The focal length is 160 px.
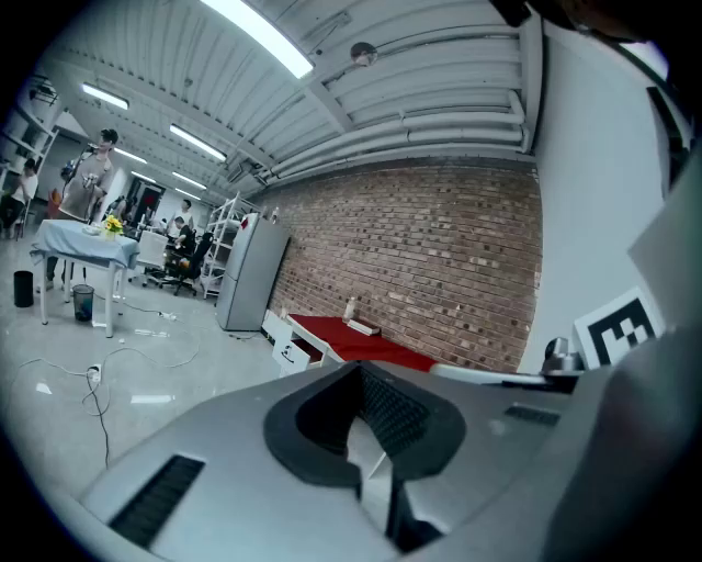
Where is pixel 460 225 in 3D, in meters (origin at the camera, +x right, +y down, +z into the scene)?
(0.835, -0.422, 1.133)

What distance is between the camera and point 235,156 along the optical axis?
2660 millimetres

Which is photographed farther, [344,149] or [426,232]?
[344,149]

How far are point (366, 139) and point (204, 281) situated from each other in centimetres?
360.1

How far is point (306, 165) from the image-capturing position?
2.08 meters

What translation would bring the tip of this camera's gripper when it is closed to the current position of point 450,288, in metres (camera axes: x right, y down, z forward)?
(0.696, 0.009, 0.995)

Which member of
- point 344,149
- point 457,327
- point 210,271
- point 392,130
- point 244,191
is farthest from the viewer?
point 244,191

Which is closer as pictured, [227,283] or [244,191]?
[227,283]

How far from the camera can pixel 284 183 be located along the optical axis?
2883mm

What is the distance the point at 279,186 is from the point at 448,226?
328.7cm

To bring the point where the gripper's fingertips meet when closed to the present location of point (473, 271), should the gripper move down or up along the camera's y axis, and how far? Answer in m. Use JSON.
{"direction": "up", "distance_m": 0.110}

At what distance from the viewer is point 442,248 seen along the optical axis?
3.881 ft

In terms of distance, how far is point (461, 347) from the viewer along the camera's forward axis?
0.98m

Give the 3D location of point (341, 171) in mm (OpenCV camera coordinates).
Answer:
(-156, -1466, 2021)

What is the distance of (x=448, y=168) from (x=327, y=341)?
5.732 ft

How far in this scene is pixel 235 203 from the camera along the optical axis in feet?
7.97

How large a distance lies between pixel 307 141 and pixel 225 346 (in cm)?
297.5

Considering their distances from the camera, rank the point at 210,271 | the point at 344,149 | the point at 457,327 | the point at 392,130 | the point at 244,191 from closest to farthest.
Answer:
the point at 457,327
the point at 392,130
the point at 344,149
the point at 210,271
the point at 244,191

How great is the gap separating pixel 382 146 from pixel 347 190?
64.5 centimetres

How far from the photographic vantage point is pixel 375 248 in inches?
59.15

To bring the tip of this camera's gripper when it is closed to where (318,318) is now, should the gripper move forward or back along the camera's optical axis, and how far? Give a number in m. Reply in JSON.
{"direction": "forward", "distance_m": 1.099}

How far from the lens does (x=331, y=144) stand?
158.7cm

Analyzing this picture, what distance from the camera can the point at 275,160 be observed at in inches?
105.84

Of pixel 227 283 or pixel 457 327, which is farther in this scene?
pixel 227 283

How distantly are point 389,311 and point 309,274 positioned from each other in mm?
1041

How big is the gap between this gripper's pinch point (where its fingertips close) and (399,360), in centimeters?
89.4

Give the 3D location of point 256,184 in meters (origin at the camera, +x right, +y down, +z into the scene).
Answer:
(-2.233, -2.182, 3.201)
